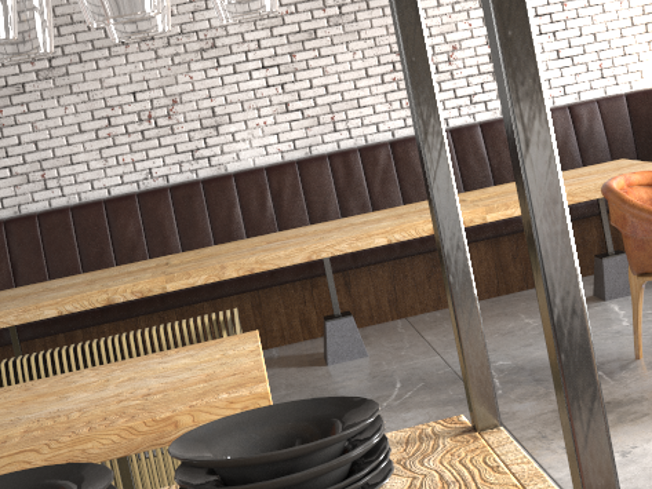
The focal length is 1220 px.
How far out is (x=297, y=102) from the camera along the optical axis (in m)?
8.85

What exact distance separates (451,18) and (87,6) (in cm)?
785

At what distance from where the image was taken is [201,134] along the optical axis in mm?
8827

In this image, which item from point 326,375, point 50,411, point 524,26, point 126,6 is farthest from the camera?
point 326,375

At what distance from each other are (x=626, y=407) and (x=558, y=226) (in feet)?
13.8

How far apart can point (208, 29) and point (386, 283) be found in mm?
2278

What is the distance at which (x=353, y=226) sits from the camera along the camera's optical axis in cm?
719

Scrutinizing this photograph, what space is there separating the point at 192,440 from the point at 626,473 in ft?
10.4

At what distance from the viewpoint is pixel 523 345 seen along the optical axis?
6657 millimetres

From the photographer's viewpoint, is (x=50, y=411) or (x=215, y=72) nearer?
(x=50, y=411)

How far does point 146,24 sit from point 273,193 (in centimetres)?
688

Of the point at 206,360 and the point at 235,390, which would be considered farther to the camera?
the point at 206,360

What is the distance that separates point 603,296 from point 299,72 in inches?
113

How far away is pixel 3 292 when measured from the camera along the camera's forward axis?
7503 mm

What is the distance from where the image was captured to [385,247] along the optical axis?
801 centimetres

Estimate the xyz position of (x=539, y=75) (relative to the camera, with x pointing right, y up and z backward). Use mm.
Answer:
(203, 161, -1146)

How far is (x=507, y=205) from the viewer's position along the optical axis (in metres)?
6.82

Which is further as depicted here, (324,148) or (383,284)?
(324,148)

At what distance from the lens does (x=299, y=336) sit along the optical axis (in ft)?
26.4

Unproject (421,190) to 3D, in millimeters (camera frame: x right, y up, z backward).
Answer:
(660, 373, -8458)

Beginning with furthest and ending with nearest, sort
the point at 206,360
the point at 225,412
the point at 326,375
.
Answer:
1. the point at 326,375
2. the point at 206,360
3. the point at 225,412

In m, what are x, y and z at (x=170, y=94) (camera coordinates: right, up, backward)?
(-1.10, 1.07, -8.77)

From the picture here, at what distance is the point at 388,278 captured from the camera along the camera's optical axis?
805 centimetres
